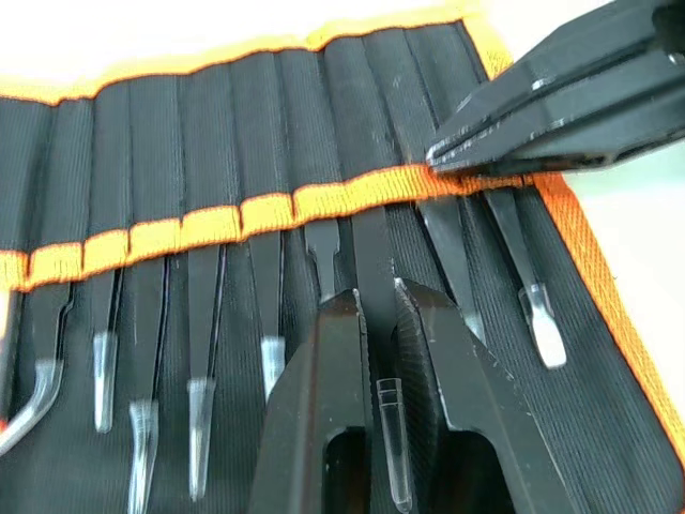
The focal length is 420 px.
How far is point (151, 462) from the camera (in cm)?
9.4
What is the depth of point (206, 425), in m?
0.096
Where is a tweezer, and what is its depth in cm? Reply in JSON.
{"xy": [593, 99], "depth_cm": 8.8}
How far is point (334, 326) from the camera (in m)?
0.076
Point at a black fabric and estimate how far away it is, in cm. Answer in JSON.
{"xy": [260, 123], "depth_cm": 12.8}
